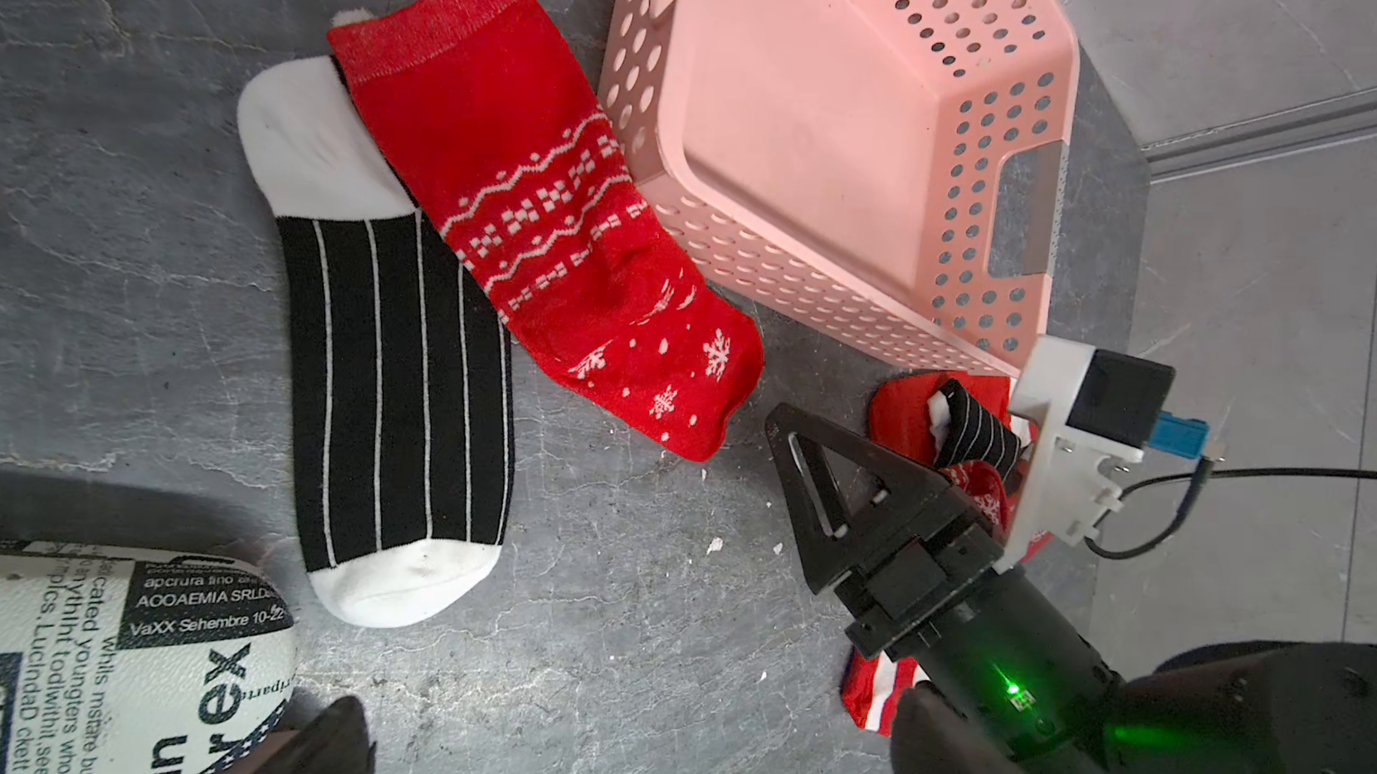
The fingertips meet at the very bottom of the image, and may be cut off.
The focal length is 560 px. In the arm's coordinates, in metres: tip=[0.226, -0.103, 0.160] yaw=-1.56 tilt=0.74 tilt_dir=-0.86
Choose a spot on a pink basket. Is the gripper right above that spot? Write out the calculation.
Pink basket: at (829, 83)
Where the gripper would land: (425, 557)
Offset right in the picture ≈ 0.239 m
Offset up in the picture ≈ 0.232 m
Picture right, in the arm's axes = (cos(yaw), sin(yaw)) = (cos(-1.56), sin(-1.56)) = (0.011, -1.000)
Picture up, in the arm's axes = (-sin(yaw), cos(yaw)) = (1.000, 0.011)
Move = offset right × picture right + offset up × picture up = 0.239 × (0.011, -1.000) + 0.232 × (1.000, 0.011) = (0.235, -0.236) m
Target = tip + move = (0.226, -0.103) + (0.235, -0.236) = (0.461, -0.339) m
Distance to move = √(0.235² + (-0.236)²) = 0.333 m
Lined up (within 0.02 m)? 0.333 ≥ 0.02, so no
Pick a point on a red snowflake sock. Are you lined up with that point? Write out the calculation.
Red snowflake sock: at (486, 121)
Where the gripper would land: (425, 557)
Offset right in the picture ≈ 0.021 m
Offset up in the picture ≈ 0.149 m
Picture right, in the arm's axes = (cos(yaw), sin(yaw)) = (cos(-1.56), sin(-1.56)) = (0.011, -1.000)
Picture up, in the arm's axes = (-sin(yaw), cos(yaw)) = (1.000, 0.011)
Move = offset right × picture right + offset up × picture up = 0.021 × (0.011, -1.000) + 0.149 × (1.000, 0.011) = (0.149, -0.019) m
Target = tip + move = (0.226, -0.103) + (0.149, -0.019) = (0.375, -0.122) m
Distance to move = √(0.149² + (-0.019)²) = 0.150 m
Lined up (within 0.02 m)? 0.150 ≥ 0.02, so no
